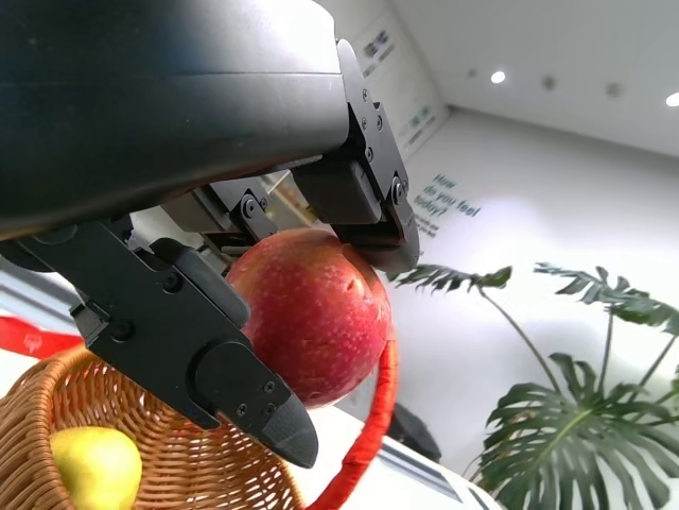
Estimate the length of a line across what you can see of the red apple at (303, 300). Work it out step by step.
Physical size: about 6.2 cm
Endpoints: (253, 249), (371, 369)
Size in pixels = sqrt((371 - 253)^2 + (369 - 249)^2) = 168 px
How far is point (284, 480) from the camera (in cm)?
28.9
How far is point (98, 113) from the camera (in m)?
0.059
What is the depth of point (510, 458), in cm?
129.8
